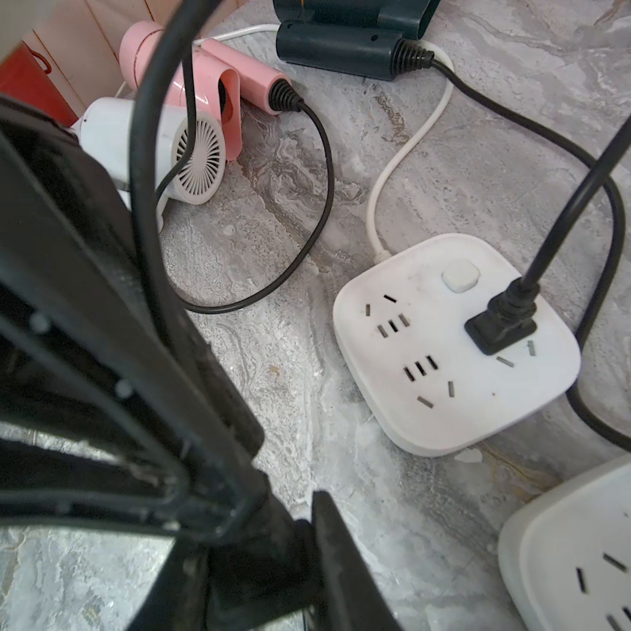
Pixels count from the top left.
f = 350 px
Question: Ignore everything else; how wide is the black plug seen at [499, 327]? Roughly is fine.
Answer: Approx. 37 mm.

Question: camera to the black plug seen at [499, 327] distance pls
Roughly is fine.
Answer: Approx. 158 mm.

